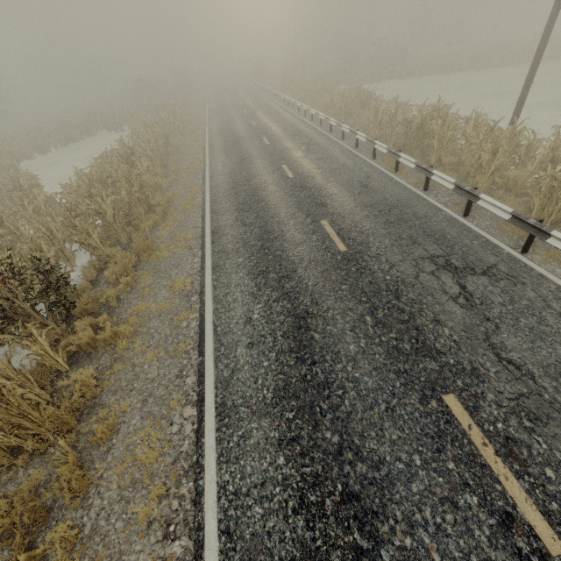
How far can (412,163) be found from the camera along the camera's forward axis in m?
9.86

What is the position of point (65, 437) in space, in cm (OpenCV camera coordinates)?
(-367, 269, 479)

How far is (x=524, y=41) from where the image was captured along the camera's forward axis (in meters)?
30.3

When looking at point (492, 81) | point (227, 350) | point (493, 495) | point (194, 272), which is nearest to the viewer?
point (493, 495)

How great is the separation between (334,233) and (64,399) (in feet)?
23.1

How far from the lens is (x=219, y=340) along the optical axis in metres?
5.74

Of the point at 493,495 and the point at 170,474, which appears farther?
the point at 170,474

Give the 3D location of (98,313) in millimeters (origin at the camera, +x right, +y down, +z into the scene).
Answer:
(-4661, 842, 7188)

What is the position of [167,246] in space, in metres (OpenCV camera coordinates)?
(-3.69, -1.11, 9.20)

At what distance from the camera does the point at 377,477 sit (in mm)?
3570

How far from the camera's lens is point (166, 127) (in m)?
23.5

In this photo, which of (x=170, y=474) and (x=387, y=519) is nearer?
(x=387, y=519)

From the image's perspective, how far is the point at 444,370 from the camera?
14.8 feet

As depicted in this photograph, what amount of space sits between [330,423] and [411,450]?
43.0 inches

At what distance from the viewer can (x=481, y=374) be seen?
14.4 ft

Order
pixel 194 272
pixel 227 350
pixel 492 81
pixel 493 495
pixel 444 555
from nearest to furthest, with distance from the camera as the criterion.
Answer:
pixel 444 555 < pixel 493 495 < pixel 227 350 < pixel 194 272 < pixel 492 81

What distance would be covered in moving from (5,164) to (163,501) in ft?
80.9

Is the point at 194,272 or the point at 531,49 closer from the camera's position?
the point at 194,272

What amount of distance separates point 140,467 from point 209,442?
3.68 ft
